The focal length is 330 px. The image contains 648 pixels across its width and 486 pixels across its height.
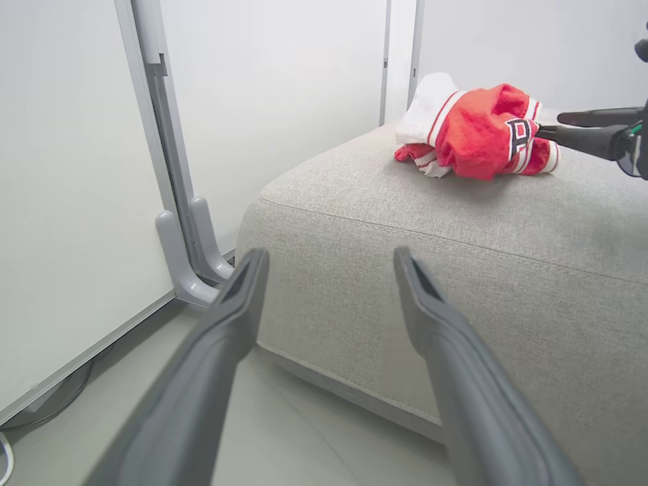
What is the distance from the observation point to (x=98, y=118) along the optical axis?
1.583ft

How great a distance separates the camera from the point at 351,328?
0.376 meters

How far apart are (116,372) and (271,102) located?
65.6 cm

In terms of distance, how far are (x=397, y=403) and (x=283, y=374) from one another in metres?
0.257

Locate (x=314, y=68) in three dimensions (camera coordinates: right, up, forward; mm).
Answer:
(-25, 502, 929)

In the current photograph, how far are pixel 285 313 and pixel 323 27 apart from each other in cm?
86.1

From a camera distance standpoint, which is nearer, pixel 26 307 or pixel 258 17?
pixel 26 307

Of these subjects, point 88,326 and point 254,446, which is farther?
point 88,326

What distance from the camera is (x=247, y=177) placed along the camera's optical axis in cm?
79.7

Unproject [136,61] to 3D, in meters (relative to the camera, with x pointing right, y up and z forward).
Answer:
(-0.293, 0.283, 0.509)

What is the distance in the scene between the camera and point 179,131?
605mm

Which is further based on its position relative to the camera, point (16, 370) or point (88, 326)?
point (88, 326)

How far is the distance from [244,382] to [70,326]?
284 millimetres

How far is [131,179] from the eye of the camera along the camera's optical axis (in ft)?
1.806

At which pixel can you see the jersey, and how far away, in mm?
(482,135), 308 mm

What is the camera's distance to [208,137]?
66.4 cm

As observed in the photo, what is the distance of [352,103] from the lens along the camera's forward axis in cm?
118.4

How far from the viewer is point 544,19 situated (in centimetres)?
98.2
